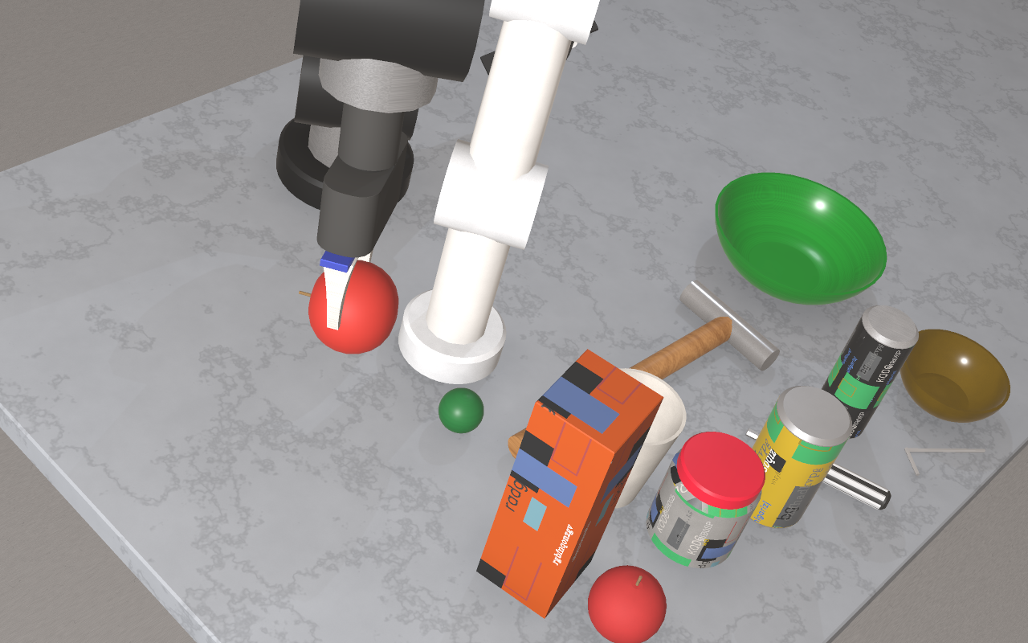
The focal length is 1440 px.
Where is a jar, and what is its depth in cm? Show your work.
Pixel: (706, 499)
Edges: (675, 561), (736, 438)
Apparent size = √((736 - 675)² + (561 - 438)²) = 137 px
Real size ≈ 11.5 cm
Distance from the camera = focal length · real size / apparent size = 1440 · 11.5 / 137 = 120.9 cm
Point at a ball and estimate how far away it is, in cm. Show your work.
Pixel: (461, 410)
Edges: (438, 410), (483, 410)
Apparent size = 483 - 438 = 45 px
Real size ≈ 3.9 cm
Distance from the camera = focal length · real size / apparent size = 1440 · 3.9 / 45 = 124.8 cm
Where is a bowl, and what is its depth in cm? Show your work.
Pixel: (798, 239)
Edges: (716, 200), (876, 280)
Apparent size = √((876 - 716)² + (280 - 200)²) = 179 px
Real size ≈ 18.2 cm
Distance from the camera = focal length · real size / apparent size = 1440 · 18.2 / 179 = 146.4 cm
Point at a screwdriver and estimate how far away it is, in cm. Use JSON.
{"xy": [851, 484], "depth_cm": 129.8}
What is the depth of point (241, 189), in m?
1.419
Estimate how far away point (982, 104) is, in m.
1.844
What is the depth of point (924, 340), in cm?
144.1
